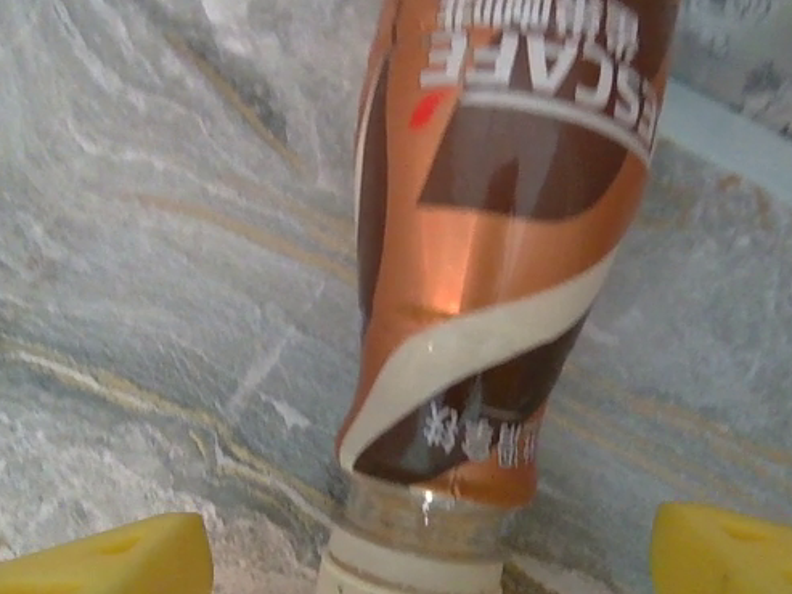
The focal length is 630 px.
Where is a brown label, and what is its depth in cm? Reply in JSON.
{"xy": [511, 98], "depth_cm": 9.8}
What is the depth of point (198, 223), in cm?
14.9
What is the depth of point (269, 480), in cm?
13.3
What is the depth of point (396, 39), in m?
0.112
